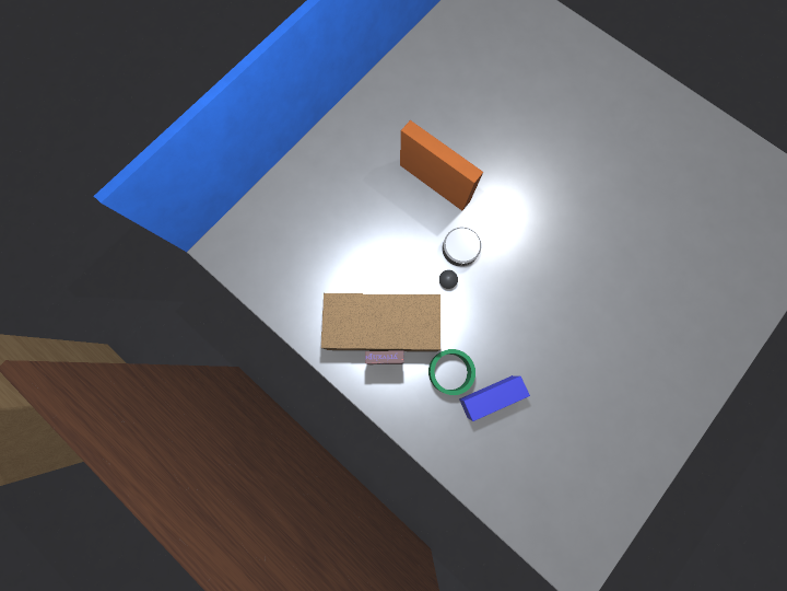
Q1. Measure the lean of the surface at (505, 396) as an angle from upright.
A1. 90°

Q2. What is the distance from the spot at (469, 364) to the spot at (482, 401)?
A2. 76mm

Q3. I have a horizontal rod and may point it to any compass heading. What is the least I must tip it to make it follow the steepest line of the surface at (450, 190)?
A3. 90°

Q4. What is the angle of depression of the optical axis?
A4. 79°

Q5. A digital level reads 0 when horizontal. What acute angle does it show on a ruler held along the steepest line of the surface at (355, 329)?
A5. 0°

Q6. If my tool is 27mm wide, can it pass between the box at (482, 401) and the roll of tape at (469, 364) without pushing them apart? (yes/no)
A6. no

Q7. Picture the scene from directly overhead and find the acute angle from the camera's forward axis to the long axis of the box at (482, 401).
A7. 68°

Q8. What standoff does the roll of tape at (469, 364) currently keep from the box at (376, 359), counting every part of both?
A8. 57mm

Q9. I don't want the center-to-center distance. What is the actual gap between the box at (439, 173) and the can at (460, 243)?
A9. 52mm

